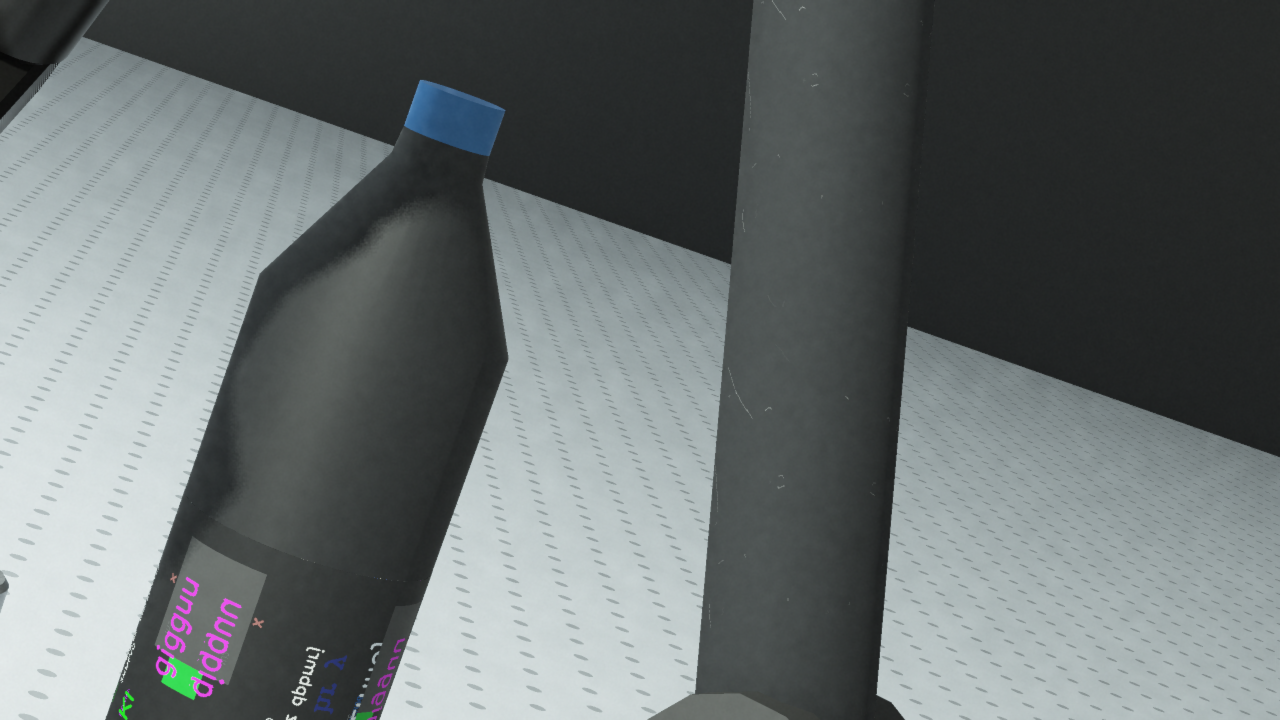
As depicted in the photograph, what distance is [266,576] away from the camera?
3.078 feet

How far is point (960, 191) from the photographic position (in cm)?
440.5

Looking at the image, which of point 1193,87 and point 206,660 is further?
point 1193,87

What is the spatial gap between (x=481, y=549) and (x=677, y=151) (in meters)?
2.59

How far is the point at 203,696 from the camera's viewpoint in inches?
37.20

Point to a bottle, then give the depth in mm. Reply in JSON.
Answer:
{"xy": [334, 447], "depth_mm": 932}

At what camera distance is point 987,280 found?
14.540 feet

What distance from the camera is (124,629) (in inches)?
53.36

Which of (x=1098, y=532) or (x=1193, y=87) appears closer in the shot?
(x=1098, y=532)

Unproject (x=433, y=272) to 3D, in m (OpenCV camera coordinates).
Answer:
(-0.067, -0.028, 0.939)

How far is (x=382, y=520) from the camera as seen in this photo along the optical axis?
942mm

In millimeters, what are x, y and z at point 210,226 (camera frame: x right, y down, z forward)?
(-412, -128, 2779)

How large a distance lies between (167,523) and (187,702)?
64.6 cm

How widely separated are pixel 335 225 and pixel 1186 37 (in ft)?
11.81

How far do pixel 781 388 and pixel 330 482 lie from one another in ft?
0.89

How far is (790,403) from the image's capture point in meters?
0.70

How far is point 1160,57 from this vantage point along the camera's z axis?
4.40 m
